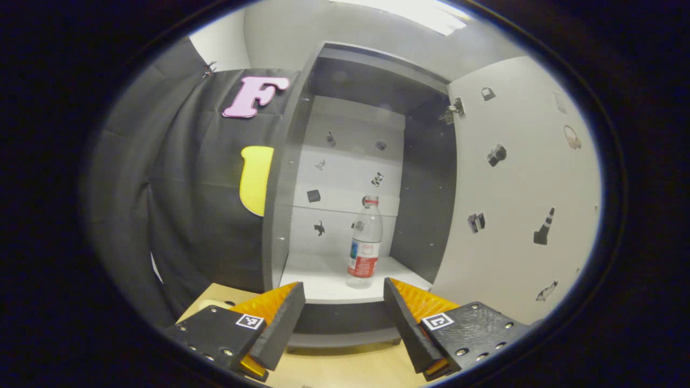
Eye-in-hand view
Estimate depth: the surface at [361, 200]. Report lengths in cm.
about 58.4 cm
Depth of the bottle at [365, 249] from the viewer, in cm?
about 34.0 cm
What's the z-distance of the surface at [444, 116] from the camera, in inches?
about 14.5 in
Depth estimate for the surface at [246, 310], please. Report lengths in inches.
about 3.1 in
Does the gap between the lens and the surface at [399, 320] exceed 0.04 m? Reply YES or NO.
YES
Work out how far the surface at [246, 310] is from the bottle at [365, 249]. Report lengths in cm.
about 28.7 cm
